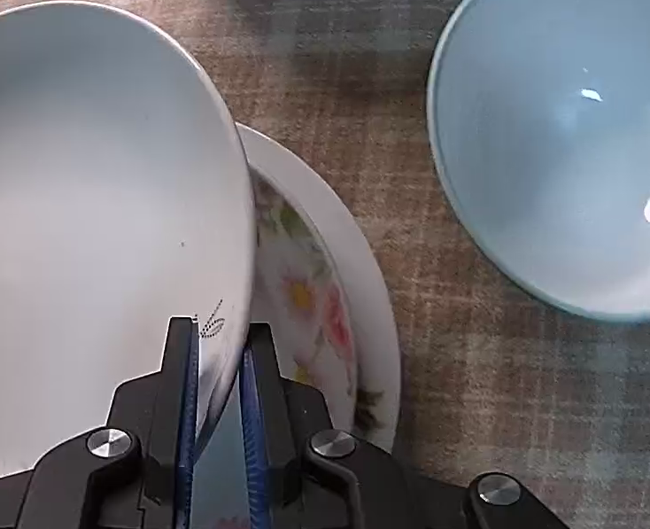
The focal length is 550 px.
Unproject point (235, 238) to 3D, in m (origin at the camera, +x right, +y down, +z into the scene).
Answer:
(-0.020, -0.006, 0.123)

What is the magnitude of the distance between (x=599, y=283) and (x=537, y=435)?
6.4 centimetres

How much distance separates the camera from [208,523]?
0.134m

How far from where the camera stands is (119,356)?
0.145 meters

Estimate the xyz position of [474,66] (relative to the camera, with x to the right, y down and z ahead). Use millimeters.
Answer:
(47, -57, 153)

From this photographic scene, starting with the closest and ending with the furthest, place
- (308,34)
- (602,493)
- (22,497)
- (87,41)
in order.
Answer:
(22,497)
(87,41)
(602,493)
(308,34)

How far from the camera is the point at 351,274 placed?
0.571 feet

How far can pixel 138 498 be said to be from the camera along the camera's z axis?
0.071 m

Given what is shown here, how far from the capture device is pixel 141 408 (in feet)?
0.292

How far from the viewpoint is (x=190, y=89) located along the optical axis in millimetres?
132

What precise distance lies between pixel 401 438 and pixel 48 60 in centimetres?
17.7

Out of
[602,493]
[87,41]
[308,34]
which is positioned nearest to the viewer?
[87,41]

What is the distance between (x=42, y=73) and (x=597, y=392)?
0.732 ft

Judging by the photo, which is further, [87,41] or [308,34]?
[308,34]

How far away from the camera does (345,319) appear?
0.159m

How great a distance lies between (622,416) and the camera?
173 millimetres

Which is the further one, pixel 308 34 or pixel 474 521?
pixel 308 34

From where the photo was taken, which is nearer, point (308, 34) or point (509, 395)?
point (509, 395)

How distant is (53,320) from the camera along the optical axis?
0.499 feet

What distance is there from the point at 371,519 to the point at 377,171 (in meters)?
0.154

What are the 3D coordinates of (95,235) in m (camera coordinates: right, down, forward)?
(-0.070, -0.008, 0.156)

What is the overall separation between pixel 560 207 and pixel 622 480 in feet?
0.336

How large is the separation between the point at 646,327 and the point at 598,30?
0.104m
